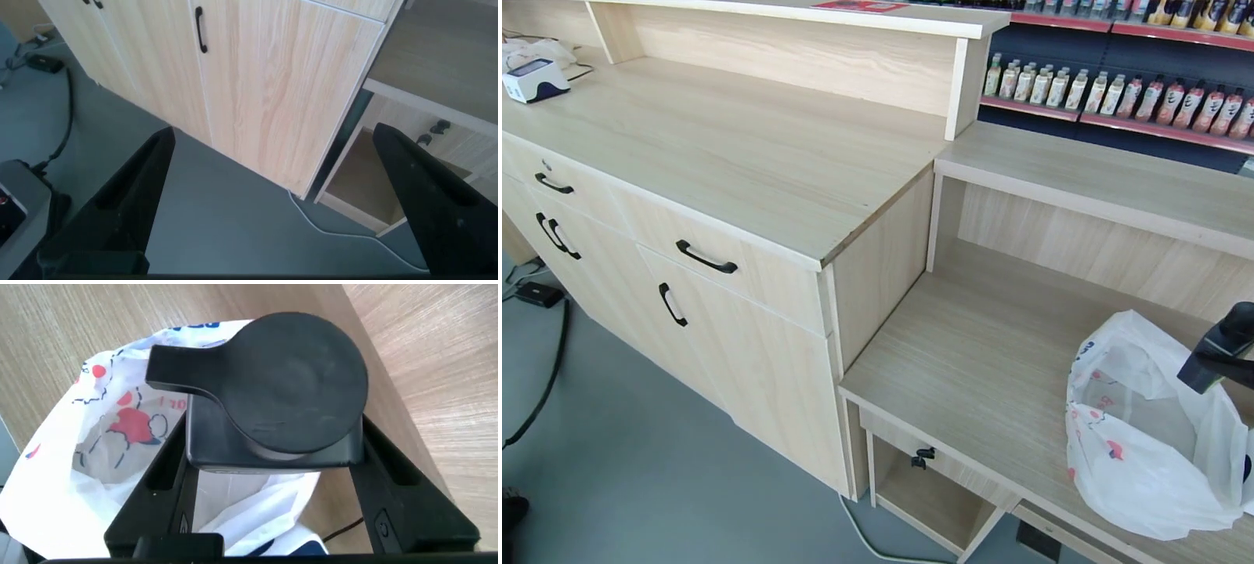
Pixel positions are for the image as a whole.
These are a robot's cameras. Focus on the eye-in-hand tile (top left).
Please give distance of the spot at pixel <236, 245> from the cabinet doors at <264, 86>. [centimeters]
64.0

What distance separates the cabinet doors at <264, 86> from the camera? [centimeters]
69.6

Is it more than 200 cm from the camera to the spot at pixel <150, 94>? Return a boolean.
false

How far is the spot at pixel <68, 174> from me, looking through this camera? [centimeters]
119.7

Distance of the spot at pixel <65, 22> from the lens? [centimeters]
103.9

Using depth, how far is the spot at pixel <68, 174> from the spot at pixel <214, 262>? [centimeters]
80.9

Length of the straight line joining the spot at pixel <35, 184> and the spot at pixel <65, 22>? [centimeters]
66.2

